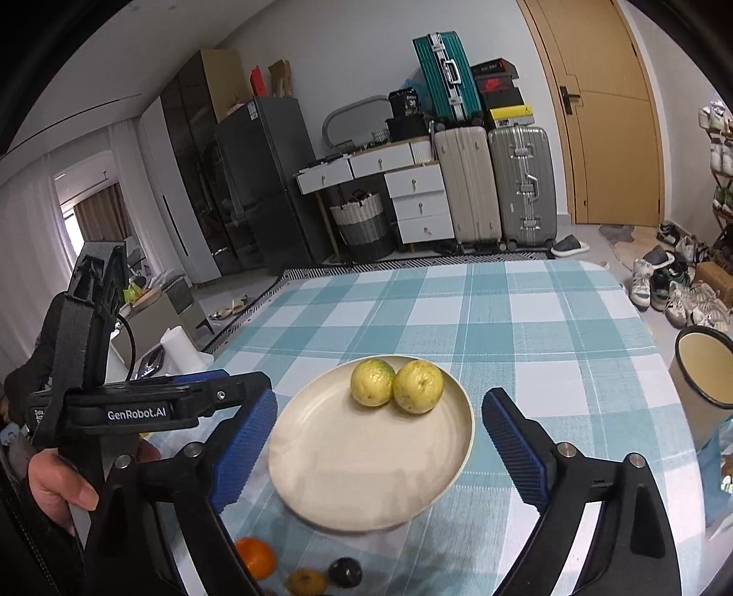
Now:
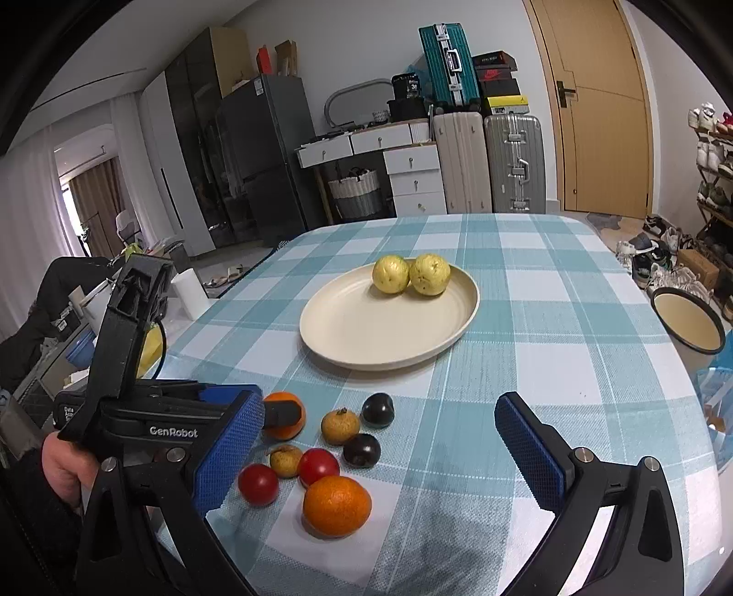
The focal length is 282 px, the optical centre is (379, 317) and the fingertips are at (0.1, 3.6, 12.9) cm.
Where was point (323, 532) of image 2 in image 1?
out of view
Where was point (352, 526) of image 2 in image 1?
out of view
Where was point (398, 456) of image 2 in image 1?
out of view
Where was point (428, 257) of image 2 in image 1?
[415, 369]
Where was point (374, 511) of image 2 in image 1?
out of view
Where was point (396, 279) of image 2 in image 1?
[377, 396]
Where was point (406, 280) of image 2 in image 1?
[389, 395]
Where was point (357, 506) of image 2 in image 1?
out of view
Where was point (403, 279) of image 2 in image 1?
[386, 395]
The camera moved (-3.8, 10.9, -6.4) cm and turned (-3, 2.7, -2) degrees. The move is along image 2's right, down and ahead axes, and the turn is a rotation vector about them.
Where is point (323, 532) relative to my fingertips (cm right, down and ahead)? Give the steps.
In image 1: out of view, so can't triangulate
Depth ≈ 13.1 cm
Right of the camera ≈ -3.4 cm
Down from the camera ≈ 13.0 cm
From the fingertips = (right, down, depth) − fingertips = (-3.4, 13.0, 13.1) − (0.1, 3.6, 12.9) = (-3.5, 9.4, 0.2) cm
Would closing now pinch that exact spot? no
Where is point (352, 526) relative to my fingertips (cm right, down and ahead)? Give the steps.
In image 1: out of view, so can't triangulate
Depth ≈ 13.2 cm
Right of the camera ≈ -1.6 cm
Down from the camera ≈ 12.3 cm
From the fingertips = (right, down, depth) − fingertips = (-1.6, 12.3, 13.2) − (0.1, 3.6, 12.9) = (-1.7, 8.7, 0.3) cm
Would closing now pinch that exact spot? no
